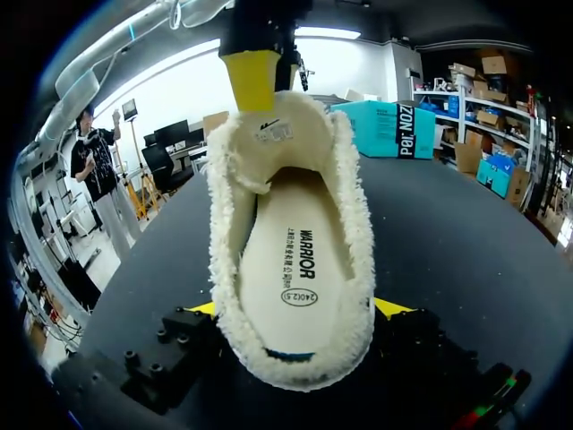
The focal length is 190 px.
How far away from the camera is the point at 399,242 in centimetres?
15.5

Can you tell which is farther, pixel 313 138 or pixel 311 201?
pixel 311 201

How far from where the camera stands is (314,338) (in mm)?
62

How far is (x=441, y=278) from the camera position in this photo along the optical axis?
113mm

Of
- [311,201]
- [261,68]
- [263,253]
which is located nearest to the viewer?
[261,68]

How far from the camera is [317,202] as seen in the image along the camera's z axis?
14.9 cm

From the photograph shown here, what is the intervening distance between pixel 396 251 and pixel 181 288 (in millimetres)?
185

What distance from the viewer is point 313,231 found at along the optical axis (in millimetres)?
128

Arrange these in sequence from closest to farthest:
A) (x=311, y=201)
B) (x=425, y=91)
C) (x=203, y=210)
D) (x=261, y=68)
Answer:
(x=261, y=68)
(x=311, y=201)
(x=203, y=210)
(x=425, y=91)

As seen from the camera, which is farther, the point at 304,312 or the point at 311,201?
the point at 311,201

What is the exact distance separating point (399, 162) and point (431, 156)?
5.91 inches

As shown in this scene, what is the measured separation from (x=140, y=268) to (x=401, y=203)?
325 millimetres

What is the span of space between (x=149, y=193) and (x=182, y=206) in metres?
2.91

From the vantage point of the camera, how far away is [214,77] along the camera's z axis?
2.17m

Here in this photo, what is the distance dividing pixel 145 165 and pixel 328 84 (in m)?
3.08

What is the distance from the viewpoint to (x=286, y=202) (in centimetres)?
14.9

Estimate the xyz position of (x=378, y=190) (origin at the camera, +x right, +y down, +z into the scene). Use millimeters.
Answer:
(114, -55, 251)

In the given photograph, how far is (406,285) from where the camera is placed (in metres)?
0.12

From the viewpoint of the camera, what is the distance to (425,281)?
114 mm

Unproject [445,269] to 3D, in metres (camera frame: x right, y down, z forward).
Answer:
(0.121, 0.033, 0.119)

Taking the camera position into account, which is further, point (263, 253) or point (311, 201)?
point (311, 201)

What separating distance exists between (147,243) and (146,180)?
111.92 inches

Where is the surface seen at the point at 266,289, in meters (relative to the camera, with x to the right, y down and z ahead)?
(-0.015, 0.029, 0.085)
